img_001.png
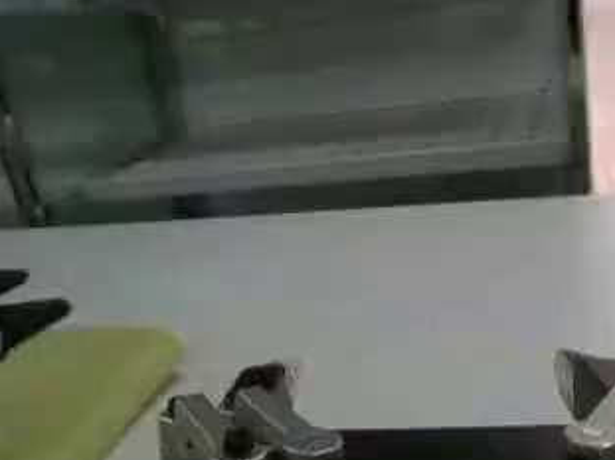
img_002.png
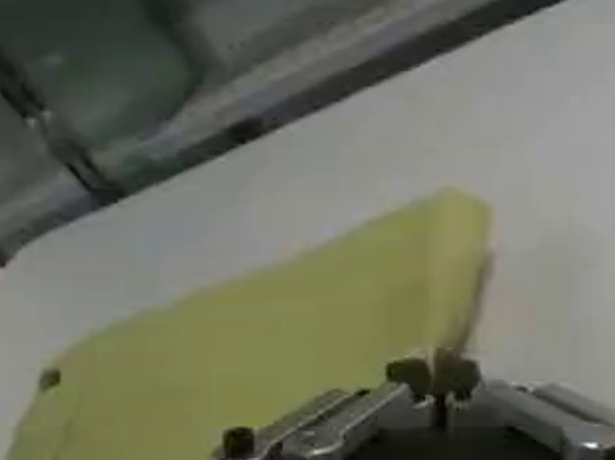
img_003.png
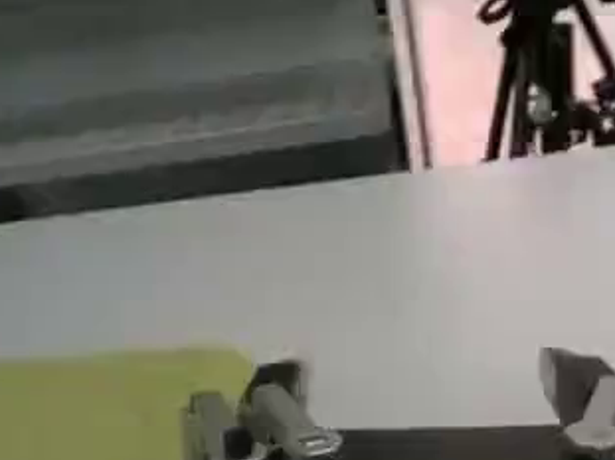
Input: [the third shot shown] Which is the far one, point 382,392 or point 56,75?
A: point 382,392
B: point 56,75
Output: B
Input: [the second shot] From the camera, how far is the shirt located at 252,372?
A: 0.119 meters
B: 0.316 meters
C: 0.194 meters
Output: B
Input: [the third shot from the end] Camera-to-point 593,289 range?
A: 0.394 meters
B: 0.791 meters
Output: A
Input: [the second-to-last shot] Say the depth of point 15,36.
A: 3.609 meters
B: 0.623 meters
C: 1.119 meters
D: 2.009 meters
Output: C
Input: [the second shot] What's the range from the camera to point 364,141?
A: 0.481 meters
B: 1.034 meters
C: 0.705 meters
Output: A
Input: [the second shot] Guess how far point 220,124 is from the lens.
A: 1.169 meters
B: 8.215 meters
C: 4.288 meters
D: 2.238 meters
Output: A
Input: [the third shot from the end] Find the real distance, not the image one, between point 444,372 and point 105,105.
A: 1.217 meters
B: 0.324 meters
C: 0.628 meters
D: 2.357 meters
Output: A
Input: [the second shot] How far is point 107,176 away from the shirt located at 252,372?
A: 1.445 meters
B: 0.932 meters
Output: B
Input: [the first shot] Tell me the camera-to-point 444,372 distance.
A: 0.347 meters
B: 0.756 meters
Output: A
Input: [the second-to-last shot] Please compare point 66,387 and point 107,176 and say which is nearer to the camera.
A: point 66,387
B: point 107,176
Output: A
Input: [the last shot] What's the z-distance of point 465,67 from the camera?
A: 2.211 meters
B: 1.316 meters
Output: B
